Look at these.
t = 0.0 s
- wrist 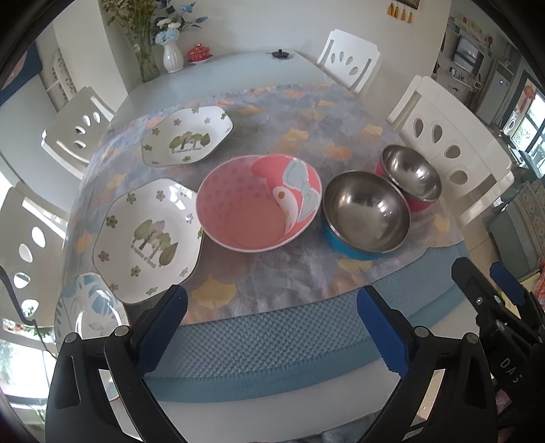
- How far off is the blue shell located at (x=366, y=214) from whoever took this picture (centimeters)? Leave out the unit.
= 27.0
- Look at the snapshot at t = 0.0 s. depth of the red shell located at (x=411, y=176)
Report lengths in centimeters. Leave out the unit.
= 29.4
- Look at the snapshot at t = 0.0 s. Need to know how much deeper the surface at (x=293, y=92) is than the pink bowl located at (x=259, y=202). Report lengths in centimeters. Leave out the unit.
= 17.9
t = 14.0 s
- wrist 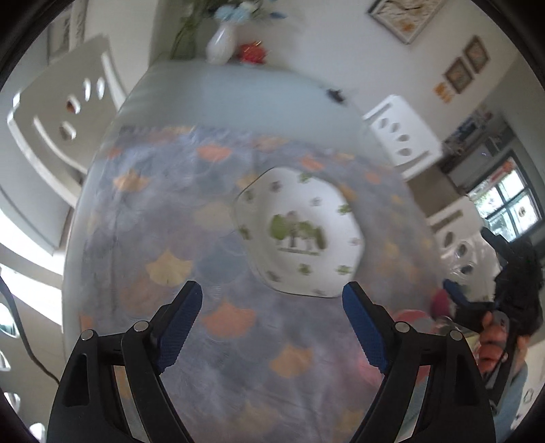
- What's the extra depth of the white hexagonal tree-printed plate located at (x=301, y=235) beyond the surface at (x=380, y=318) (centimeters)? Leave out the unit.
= 21.5
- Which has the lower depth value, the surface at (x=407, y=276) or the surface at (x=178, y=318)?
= surface at (x=178, y=318)
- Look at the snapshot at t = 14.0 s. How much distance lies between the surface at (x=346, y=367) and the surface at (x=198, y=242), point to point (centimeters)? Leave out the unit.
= 25.5
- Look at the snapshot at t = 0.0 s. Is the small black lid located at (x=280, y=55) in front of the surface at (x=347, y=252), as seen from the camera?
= no
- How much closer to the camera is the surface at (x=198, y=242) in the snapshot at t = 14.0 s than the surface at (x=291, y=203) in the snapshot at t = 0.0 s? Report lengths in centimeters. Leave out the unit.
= 4.4
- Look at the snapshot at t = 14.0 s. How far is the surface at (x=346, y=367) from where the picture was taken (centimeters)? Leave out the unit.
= 22.5
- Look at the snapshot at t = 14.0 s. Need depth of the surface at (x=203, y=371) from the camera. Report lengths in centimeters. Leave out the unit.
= 17.3
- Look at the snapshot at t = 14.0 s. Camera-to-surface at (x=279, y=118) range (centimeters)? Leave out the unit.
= 43.9
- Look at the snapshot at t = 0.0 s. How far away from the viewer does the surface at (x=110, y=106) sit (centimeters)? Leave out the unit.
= 58.6
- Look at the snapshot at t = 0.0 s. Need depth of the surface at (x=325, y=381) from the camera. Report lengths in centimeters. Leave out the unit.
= 19.7
